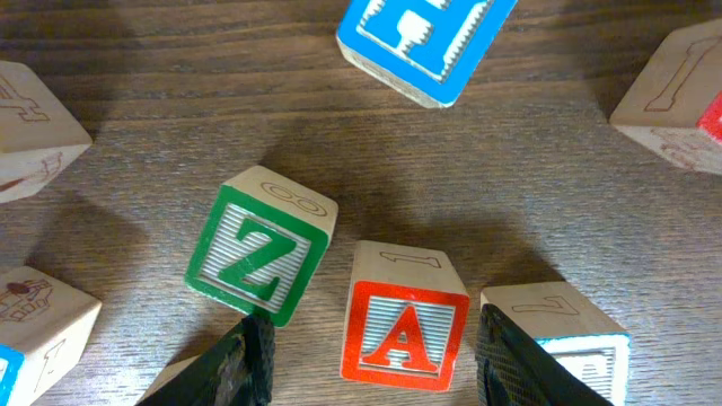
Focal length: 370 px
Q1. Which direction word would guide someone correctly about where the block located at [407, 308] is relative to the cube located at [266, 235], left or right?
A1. right

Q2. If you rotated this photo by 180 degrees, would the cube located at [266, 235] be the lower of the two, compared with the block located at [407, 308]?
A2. yes

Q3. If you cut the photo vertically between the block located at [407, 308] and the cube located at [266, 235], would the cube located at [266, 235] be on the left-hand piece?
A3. yes

